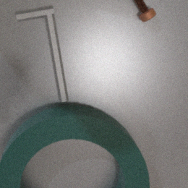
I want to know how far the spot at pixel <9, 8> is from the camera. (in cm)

about 25.3 cm

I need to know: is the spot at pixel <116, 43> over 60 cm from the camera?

no

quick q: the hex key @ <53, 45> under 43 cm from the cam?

yes

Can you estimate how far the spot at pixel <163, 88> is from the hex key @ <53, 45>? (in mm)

about 90 mm

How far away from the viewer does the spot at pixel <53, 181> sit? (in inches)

about 11.4 in

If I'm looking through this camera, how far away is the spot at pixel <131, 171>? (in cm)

about 26.8 cm

